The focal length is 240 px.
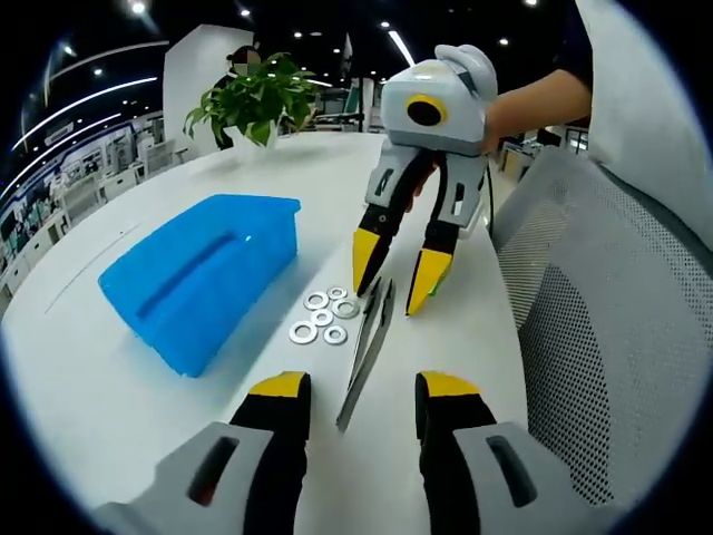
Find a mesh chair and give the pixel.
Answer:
[591, 333]

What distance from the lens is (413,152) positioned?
0.168m

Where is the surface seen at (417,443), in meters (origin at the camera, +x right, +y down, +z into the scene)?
(0.028, 0.088, 0.093)

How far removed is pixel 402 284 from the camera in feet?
0.641

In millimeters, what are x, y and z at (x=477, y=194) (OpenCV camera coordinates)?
(83, -53, 148)

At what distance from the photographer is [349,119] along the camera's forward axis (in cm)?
167.8

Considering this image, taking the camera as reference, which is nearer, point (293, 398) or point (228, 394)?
point (293, 398)

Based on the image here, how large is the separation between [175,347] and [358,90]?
6.954 ft

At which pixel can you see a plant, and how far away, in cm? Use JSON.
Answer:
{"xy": [252, 106], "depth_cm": 45.6}

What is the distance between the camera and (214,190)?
0.406m

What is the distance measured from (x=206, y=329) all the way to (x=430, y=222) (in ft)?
0.530

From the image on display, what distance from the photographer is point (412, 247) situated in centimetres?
24.4

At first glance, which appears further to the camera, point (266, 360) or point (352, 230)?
point (352, 230)

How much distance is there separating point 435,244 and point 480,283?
0.276 feet

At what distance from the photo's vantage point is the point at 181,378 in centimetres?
10.6

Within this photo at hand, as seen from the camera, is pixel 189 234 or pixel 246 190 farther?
pixel 246 190

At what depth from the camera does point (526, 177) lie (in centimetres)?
25.6

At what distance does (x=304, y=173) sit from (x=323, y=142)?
651 millimetres

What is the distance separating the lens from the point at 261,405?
7.6 cm
